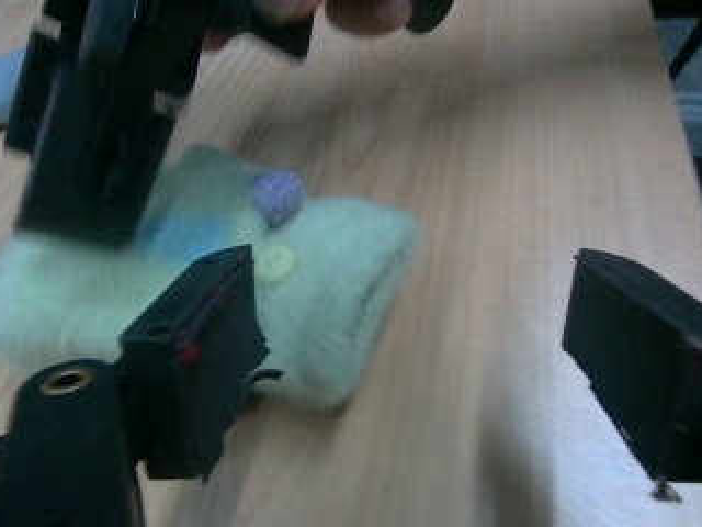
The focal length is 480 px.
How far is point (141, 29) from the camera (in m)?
0.093
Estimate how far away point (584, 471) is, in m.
0.118
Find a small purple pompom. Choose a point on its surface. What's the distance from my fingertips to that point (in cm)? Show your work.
Where the fingertips would meet: at (409, 295), depth: about 11.4 cm
Small purple pompom: at (277, 185), depth: about 13.0 cm
Ahead = object depth - fingertip depth = 13.0 - 11.4 = 1.6 cm
Right of the fingertips: about -3.4 cm
Down from the fingertips: about -2.9 cm
Total distance = sqrt(ahead^2 + right^2 + down^2) = sqrt(1.6^2 + (-3.4)^2 + (-2.9)^2) = 4.7 cm
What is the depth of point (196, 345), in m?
0.070
